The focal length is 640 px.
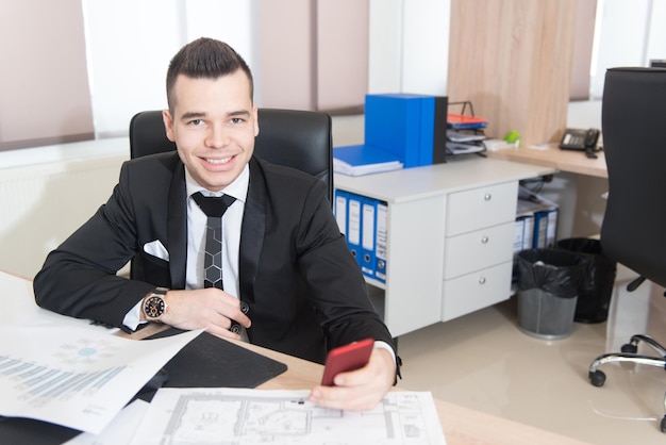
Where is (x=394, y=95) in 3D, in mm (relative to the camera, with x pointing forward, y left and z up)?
(2869, -275, 572)

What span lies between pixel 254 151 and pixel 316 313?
0.43 meters

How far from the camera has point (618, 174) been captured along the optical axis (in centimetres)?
224

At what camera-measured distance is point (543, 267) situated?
2691mm

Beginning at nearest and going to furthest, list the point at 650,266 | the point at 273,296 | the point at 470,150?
the point at 273,296 < the point at 650,266 < the point at 470,150

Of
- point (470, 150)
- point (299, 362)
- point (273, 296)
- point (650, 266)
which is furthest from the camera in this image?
point (470, 150)

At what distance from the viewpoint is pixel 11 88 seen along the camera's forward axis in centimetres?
233

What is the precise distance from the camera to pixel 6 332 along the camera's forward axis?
3.67ft

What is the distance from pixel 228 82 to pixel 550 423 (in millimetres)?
1655

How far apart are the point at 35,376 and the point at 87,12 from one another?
6.24 feet

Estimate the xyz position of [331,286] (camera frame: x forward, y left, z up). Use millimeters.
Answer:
(1257, 3, -127)

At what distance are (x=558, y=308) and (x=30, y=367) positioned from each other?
2293 mm

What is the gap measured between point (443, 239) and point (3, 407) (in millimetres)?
1897

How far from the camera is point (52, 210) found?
2434 millimetres

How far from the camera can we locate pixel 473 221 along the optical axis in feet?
8.56

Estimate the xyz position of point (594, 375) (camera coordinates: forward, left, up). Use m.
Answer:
(2.43, -1.00, -0.58)

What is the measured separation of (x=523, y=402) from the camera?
2.34m

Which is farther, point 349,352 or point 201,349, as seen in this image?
point 201,349

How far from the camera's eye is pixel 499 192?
2654 mm

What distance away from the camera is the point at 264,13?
9.77 feet

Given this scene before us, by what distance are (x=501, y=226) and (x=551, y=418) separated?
0.84 m

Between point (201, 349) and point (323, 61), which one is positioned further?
point (323, 61)

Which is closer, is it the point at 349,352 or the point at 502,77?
the point at 349,352
